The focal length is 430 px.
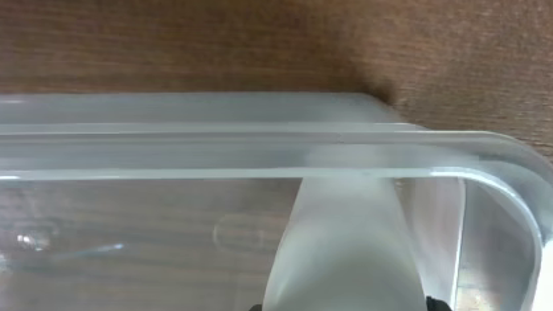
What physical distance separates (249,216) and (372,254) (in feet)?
0.316

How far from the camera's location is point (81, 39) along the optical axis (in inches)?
6.45

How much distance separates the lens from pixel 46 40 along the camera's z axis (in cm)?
16.5

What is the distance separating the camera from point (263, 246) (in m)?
0.186

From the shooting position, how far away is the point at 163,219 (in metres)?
0.185

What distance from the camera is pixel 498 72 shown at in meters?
0.156

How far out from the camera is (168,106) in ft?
0.553

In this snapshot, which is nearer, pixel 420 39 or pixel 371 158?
pixel 371 158

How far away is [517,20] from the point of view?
0.150 m

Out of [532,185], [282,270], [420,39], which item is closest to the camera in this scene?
[532,185]

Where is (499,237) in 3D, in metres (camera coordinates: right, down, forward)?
(0.099, 0.037, 0.179)

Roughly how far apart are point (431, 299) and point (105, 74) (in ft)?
0.454

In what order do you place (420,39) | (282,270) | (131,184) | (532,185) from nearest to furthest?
(532,185), (282,270), (420,39), (131,184)

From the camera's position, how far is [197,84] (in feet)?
0.544

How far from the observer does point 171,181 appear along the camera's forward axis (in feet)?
0.589

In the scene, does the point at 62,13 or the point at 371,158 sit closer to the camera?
the point at 371,158

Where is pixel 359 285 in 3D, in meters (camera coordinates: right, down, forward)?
(0.017, 0.026, 0.083)

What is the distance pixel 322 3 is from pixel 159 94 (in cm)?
6.9

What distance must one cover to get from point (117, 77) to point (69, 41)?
2.0 centimetres

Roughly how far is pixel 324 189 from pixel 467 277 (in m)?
0.110

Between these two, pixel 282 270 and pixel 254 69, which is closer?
pixel 282 270

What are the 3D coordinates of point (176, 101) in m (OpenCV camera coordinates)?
(-0.037, -0.020, 0.168)

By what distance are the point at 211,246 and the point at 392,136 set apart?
0.112 meters
